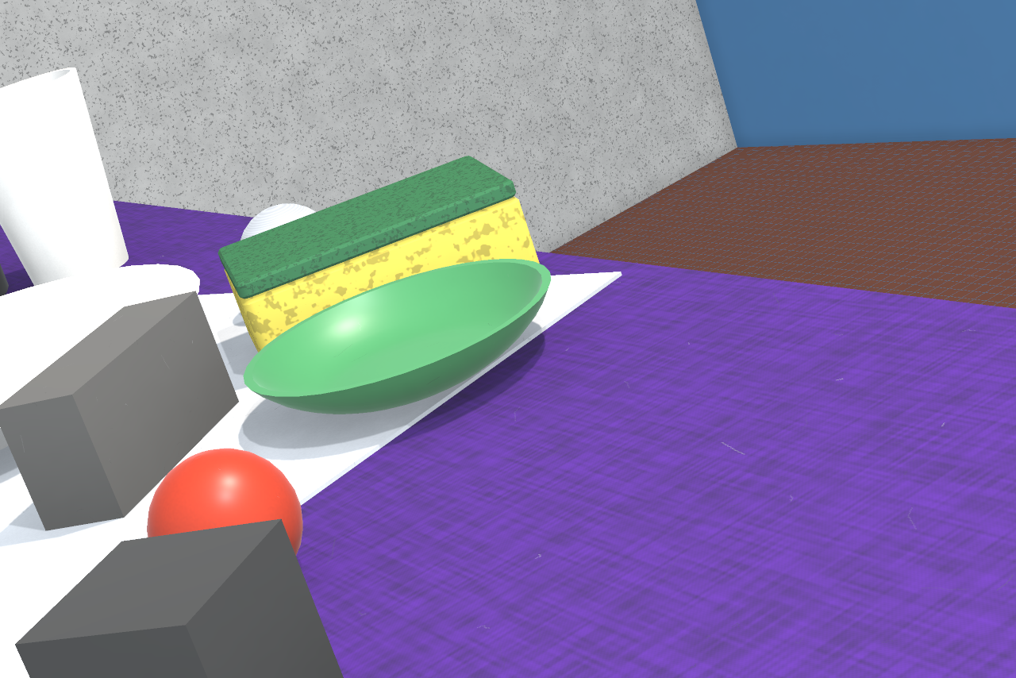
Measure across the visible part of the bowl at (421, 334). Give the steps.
True span ≈ 9.6 cm
Edge pixels: (258, 394), (547, 289)
Span in pixels = √((547 − 258)² + (394 − 289)²) = 307 px
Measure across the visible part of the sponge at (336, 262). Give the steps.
True span ≈ 10.6 cm
Edge pixels: (234, 295), (519, 204)
Span in pixels = √((519 − 234)² + (295 − 204)²) = 299 px
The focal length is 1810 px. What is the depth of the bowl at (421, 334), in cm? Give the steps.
Distance from the camera = focal length × true span / span in pixels = 1810 × 9.6 / 307 = 56.6 cm
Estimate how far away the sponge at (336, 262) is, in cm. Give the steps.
Distance from the camera = focal length × true span / span in pixels = 1810 × 10.6 / 299 = 64.2 cm
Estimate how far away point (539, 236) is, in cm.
418.2
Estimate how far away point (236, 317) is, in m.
0.735
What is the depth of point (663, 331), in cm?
56.3
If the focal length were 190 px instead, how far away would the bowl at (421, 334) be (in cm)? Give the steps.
Distance from the camera = focal length × true span / span in pixels = 190 × 9.6 / 307 = 5.9 cm
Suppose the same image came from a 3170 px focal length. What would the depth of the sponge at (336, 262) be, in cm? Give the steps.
Distance from the camera = focal length × true span / span in pixels = 3170 × 10.6 / 299 = 112.4 cm
